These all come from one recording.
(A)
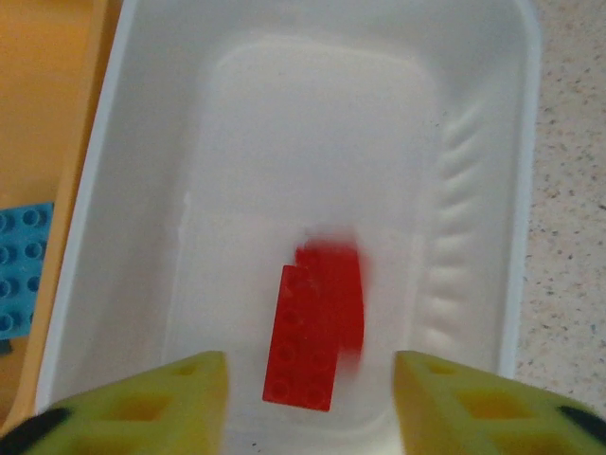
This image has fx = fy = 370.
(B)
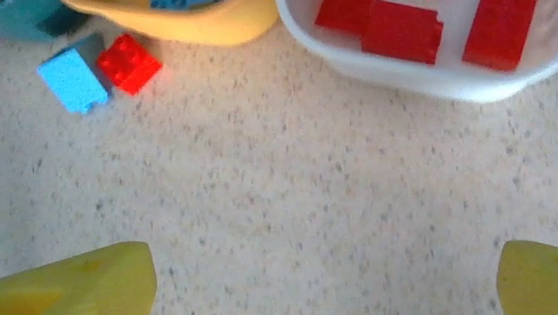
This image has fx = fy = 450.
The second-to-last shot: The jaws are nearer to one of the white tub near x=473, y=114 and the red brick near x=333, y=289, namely the red brick.
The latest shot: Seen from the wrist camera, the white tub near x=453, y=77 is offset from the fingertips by 6.2 cm right.
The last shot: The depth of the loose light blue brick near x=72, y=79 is 30.7 cm.
